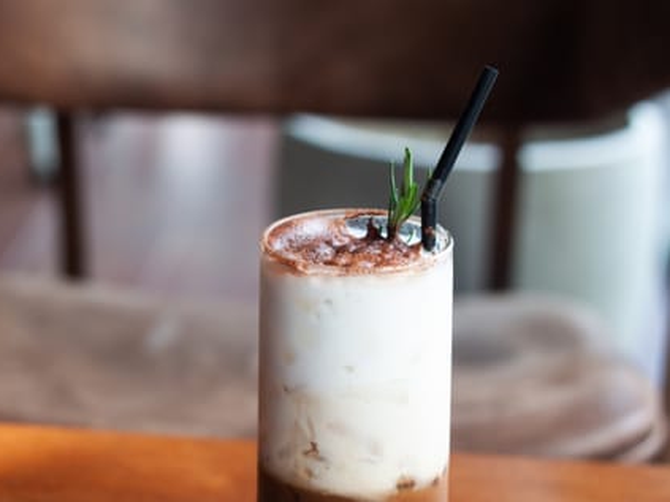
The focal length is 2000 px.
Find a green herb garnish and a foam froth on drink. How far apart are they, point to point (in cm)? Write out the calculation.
Green herb garnish: at (401, 198), depth ~ 77.5 cm
Foam froth on drink: at (346, 243), depth ~ 77.5 cm
Difference across the image ~ 2.7 cm
Depth difference = 77.5 - 77.5 = 0.0 cm
Distance = sqrt(difference across the image**2 + depth difference**2) = sqrt(2.7**2 + 0.0**2) = 2.7 cm
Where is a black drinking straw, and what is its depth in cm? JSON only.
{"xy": [452, 154], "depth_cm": 76.8}
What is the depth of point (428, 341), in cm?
76.6
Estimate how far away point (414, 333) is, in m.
0.760
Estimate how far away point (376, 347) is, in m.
0.758
